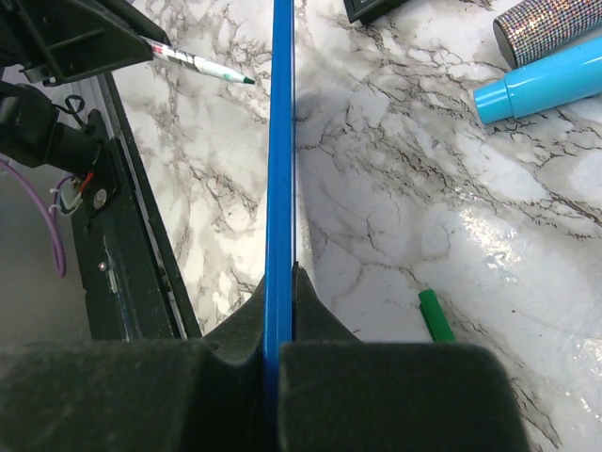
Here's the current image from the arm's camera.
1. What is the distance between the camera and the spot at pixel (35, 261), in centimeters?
The spot at pixel (35, 261) sits about 57.9 cm away.
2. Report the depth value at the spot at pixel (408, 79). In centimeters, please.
Its depth is about 31.4 cm.
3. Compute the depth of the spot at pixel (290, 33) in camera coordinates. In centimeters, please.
The depth is 11.1 cm.
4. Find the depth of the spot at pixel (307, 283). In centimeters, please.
About 12.4 cm.
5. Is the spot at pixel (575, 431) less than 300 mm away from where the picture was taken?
yes
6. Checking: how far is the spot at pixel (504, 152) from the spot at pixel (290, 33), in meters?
Roughly 0.207 m in a straight line.
